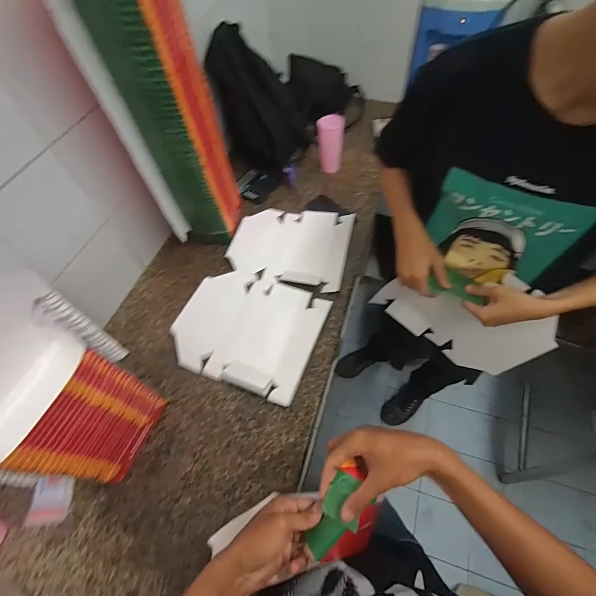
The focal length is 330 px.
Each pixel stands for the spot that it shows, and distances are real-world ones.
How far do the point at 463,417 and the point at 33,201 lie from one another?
1587 millimetres

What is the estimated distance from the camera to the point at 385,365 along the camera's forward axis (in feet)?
5.018

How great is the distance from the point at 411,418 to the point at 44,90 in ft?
5.155

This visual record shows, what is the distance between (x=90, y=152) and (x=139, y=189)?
0.150m

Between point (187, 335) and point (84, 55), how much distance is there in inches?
22.08

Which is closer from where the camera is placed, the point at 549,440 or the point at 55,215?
the point at 55,215

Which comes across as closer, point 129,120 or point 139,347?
point 129,120

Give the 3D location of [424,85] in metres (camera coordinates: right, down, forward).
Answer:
(0.215, -0.360, 0.555)

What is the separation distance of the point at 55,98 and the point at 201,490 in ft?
2.716

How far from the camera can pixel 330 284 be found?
88.4cm

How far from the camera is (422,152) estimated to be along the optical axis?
63.2cm

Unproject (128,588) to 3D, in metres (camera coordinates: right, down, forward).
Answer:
(-0.301, 0.515, 0.579)

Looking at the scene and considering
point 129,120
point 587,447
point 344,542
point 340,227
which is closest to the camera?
point 344,542

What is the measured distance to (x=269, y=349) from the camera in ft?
2.596

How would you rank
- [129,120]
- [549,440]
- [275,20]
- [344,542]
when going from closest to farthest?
[344,542] → [129,120] → [275,20] → [549,440]

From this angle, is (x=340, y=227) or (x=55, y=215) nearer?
(x=55, y=215)

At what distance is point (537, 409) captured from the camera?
5.013 ft

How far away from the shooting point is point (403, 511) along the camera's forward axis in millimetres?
1287

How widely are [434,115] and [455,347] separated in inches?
20.62

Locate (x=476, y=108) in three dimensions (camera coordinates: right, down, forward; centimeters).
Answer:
(30.9, -32.8, 56.8)

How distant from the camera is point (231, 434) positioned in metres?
0.707

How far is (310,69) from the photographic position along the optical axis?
1320 millimetres

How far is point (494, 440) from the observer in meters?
1.329
